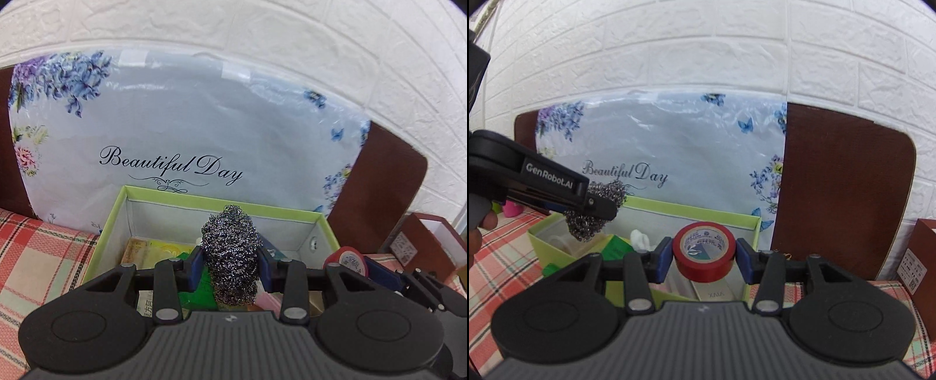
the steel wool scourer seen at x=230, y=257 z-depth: 132 mm
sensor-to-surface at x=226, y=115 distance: 215 mm
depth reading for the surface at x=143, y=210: 267 mm
